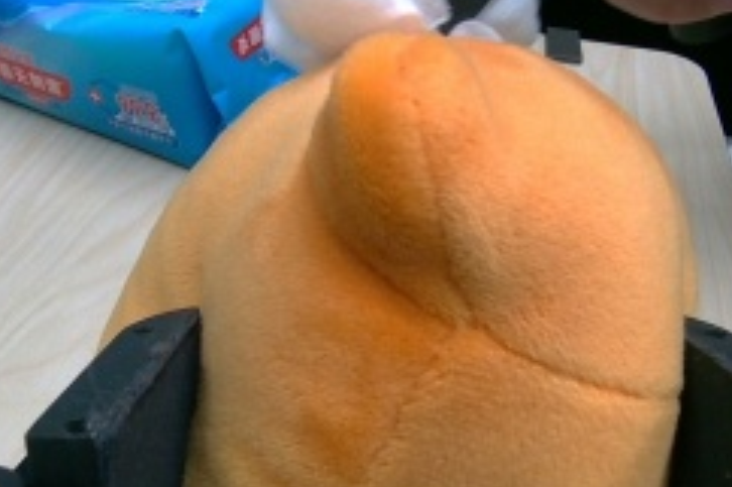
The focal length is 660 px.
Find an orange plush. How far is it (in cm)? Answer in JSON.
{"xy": [418, 240], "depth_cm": 6.7}
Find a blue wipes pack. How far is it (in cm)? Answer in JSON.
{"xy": [104, 31], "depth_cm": 25.9}
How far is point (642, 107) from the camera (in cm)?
34.8
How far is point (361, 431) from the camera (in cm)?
6.9
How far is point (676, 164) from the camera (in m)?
0.31
